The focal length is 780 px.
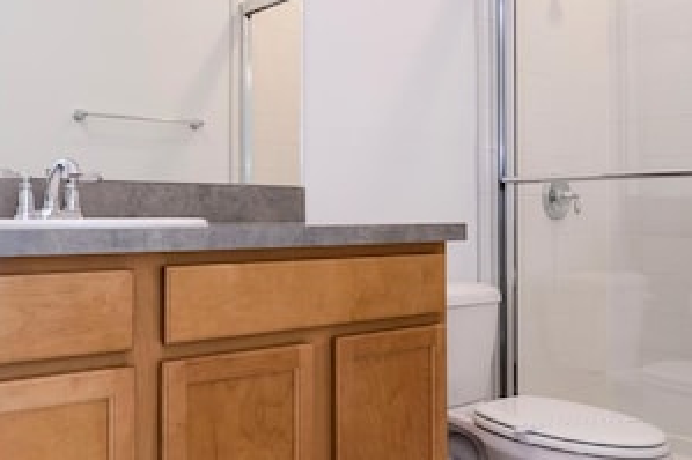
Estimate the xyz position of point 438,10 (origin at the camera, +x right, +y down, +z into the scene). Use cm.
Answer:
(29, -70, 251)

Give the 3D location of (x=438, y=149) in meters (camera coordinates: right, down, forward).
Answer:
(0.28, -0.26, 2.52)

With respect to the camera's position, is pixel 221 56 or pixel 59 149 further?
pixel 221 56

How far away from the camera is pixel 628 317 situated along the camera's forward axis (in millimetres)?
2707

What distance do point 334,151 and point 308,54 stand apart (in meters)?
0.28

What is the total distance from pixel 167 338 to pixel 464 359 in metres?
1.22

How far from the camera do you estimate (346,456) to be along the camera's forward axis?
1.47m

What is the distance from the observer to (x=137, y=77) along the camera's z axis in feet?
5.94

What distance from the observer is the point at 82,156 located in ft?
5.51

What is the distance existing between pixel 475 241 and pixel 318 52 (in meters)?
0.89

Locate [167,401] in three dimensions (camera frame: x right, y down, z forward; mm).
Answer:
(-283, 270, 1210)

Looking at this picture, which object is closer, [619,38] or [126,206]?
[126,206]

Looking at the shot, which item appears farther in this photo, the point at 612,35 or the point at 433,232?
the point at 612,35

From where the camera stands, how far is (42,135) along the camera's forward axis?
5.30 ft

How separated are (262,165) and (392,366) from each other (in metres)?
0.71

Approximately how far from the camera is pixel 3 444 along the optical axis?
103 centimetres

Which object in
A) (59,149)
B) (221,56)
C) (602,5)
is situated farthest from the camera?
(602,5)

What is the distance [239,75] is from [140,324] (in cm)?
97

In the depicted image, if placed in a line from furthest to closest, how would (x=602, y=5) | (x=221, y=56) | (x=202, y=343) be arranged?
(x=602, y=5) → (x=221, y=56) → (x=202, y=343)

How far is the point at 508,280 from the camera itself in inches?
105

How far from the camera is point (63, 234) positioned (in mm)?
1067

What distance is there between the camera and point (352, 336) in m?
1.49

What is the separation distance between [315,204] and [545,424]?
0.79 meters
